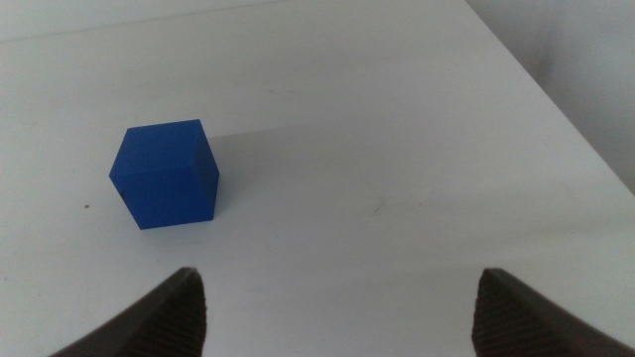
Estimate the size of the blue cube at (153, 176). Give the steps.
Real size ≈ 7.5 cm
Edge pixels: (112, 182), (217, 167)
Size in pixels = √((217 - 112)² + (182 - 167)²) = 106 px
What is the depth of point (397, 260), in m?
0.270
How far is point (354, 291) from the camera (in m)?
0.258
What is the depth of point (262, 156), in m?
0.356
